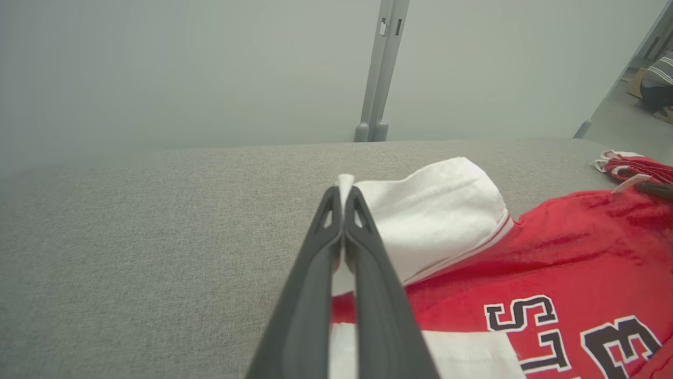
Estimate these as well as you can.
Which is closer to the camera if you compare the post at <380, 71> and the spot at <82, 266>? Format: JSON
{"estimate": "spot at <82, 266>"}
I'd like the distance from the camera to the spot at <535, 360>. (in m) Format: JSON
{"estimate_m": 0.173}
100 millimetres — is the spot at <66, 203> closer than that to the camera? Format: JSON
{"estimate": false}
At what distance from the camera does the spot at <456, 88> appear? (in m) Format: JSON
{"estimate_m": 0.724}
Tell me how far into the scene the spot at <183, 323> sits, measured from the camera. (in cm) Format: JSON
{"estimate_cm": 16.8}
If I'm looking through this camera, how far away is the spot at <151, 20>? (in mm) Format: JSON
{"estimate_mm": 434}
